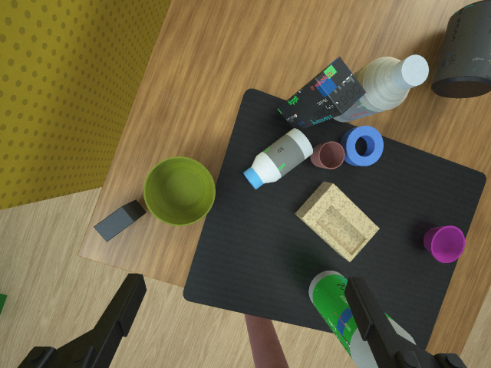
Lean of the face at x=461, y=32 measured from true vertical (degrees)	19
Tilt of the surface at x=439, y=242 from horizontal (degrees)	0
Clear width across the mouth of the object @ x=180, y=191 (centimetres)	9
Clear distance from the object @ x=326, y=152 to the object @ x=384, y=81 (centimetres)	4
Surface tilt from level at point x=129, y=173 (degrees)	0
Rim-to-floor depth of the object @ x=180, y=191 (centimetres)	4
